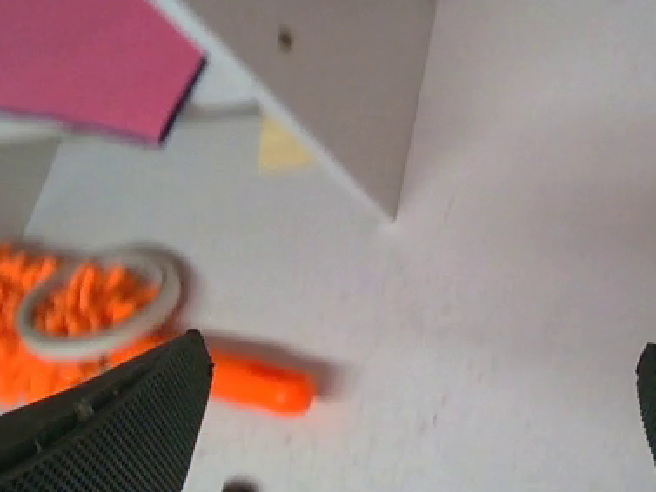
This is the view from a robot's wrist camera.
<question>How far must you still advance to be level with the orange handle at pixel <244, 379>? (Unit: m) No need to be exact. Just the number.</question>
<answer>0.09</answer>
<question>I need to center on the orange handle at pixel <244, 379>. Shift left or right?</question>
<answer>left</answer>
